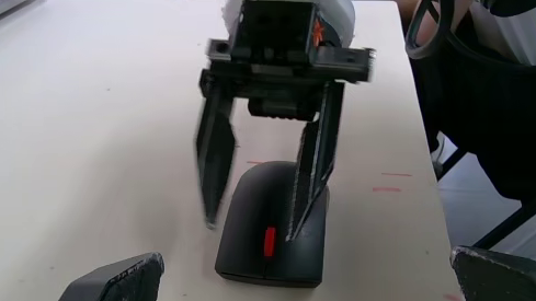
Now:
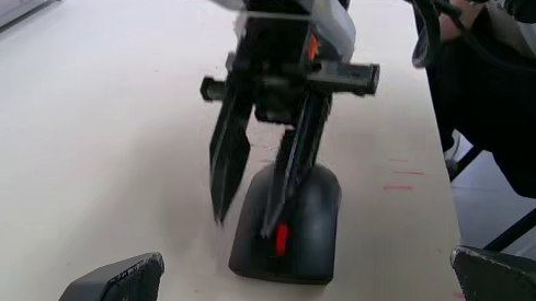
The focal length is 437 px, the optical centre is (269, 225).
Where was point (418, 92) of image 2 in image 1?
[404, 93]
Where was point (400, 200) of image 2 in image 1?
[389, 202]
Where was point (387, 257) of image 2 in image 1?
[376, 259]
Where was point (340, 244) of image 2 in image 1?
[329, 246]
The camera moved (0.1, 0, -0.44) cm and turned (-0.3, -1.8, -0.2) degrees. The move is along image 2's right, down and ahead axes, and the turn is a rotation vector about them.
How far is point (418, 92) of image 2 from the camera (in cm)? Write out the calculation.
In image 1: (404, 93)
Lens distortion: small
Without the rotation = (404, 93) rotated by (0.3, 1.8, 0.2) degrees = (420, 90)
Disparity in x = 420 - 418 = 2 px, too small to triangulate
Depth by eye ~ 42.2 cm
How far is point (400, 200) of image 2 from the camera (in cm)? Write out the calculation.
In image 1: (389, 202)
Lens distortion: small
Without the rotation = (389, 202) rotated by (0.3, 1.8, 0.2) degrees = (404, 200)
Disparity in x = 404 - 400 = 4 px, too small to triangulate
Depth by eye ~ 29.5 cm
